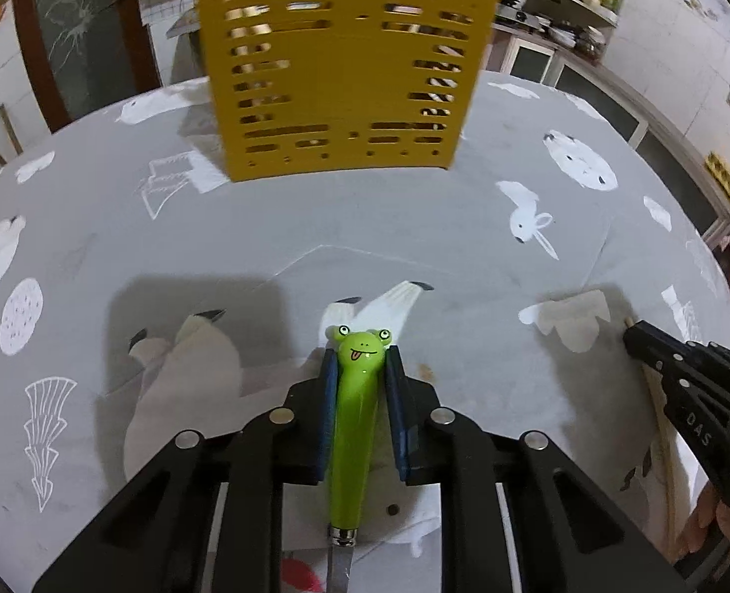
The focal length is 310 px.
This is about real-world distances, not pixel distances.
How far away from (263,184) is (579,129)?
380mm

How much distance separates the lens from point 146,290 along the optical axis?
131 millimetres

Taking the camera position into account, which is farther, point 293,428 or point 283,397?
point 283,397

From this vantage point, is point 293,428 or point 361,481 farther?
point 361,481

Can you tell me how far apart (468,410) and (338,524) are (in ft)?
0.232

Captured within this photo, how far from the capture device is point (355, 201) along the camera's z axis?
0.562ft

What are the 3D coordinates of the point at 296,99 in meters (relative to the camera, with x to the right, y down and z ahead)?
(-0.036, -0.103, 0.136)

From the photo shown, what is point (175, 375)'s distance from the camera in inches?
4.54

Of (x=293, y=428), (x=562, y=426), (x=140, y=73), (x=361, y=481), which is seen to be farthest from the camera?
(x=140, y=73)

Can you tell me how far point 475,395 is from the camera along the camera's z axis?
4.91 inches

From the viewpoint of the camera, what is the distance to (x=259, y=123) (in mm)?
143

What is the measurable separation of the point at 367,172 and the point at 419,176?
3.4 centimetres

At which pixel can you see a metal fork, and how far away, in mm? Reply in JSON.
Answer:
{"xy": [355, 414], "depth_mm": 101}

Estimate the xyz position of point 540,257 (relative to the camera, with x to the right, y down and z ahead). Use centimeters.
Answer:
(10.7, -2.3, 16.6)

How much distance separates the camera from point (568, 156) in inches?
9.19

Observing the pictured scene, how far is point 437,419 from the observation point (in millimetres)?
74

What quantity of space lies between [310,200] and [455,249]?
8.6 cm

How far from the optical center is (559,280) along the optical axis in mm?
160
